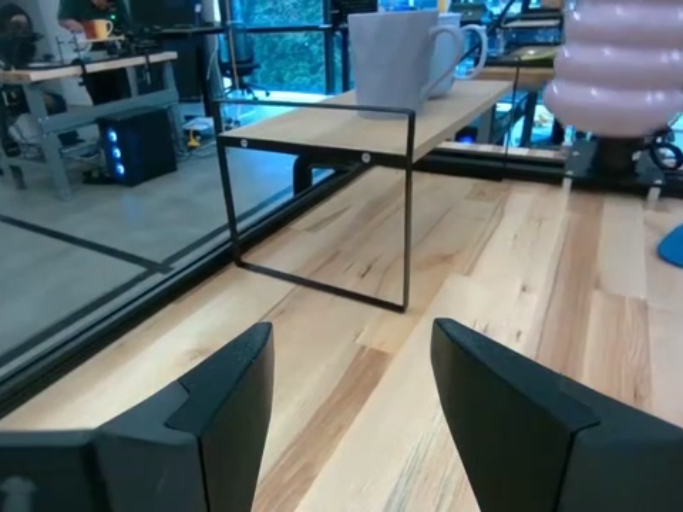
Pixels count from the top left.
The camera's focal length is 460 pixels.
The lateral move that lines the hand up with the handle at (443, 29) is 11.4 cm right.
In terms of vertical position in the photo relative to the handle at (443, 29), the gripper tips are further down.
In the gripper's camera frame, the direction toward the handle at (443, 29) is up.
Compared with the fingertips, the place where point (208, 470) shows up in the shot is lower.
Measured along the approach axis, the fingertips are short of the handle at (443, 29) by 37.8 cm.
